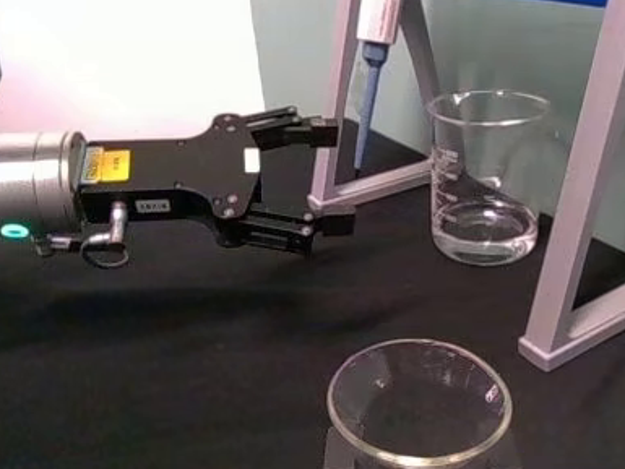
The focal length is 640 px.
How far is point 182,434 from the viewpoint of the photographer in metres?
0.360

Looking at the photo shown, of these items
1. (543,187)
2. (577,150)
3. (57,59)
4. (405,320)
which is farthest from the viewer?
(57,59)

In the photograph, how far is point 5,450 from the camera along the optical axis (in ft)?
1.198

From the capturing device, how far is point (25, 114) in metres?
0.979

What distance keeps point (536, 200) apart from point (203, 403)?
11.23 inches

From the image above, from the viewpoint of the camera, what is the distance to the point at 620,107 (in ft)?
1.037

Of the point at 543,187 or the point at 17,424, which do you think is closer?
the point at 17,424

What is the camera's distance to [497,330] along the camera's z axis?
40.9 cm

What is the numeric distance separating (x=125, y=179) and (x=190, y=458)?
152 mm

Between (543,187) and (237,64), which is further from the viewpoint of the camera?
(237,64)

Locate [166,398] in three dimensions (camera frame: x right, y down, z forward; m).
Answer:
(-0.085, 0.097, 0.388)

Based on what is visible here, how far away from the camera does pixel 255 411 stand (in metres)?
0.368

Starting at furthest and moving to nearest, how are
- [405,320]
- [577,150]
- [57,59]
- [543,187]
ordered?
[57,59] → [543,187] → [405,320] → [577,150]

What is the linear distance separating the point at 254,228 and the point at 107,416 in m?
0.141

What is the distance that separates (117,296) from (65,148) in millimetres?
171

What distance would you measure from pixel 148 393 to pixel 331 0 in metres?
0.570

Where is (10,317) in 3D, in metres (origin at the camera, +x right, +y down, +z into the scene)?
(-0.216, 0.060, 0.487)

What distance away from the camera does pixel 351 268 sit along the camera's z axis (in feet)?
1.634

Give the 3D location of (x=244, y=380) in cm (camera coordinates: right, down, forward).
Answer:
(-4.0, 8.9, 39.3)

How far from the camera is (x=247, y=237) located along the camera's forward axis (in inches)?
14.02

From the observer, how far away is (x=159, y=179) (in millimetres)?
358

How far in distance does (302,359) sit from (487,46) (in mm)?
338

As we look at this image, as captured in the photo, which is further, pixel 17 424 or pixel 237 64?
pixel 237 64
